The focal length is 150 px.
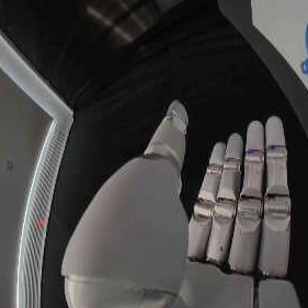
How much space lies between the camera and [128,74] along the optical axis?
4.351ft

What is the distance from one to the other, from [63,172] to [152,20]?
1347mm

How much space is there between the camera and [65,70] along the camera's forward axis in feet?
4.444

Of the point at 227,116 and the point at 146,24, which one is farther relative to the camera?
the point at 146,24

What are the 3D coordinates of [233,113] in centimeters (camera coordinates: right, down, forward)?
(39.5, -17.3, 67.3)

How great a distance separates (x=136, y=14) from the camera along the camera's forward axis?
1.051 meters

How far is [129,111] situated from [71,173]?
67.2 centimetres

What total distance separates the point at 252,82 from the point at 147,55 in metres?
0.950

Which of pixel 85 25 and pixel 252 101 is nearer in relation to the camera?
pixel 252 101

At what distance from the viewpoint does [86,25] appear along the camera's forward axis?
1079 millimetres

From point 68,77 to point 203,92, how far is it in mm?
1388

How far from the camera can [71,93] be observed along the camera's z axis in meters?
1.558

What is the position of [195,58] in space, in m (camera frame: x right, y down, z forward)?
(0.280, -0.553, 0.969)

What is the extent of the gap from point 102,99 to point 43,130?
0.695 meters

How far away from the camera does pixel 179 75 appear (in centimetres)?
98.1

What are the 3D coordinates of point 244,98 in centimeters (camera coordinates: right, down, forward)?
(46.7, -24.9, 67.4)

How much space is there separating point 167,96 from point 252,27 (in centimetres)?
68.4

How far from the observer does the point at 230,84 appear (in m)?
0.750

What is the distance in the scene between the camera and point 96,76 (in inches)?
56.59

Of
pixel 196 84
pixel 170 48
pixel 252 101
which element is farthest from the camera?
pixel 170 48

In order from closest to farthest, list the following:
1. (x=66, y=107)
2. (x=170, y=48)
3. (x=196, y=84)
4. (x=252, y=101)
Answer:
(x=252, y=101), (x=196, y=84), (x=170, y=48), (x=66, y=107)

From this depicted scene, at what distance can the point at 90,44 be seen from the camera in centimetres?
120.4

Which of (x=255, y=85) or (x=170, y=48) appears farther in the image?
(x=170, y=48)
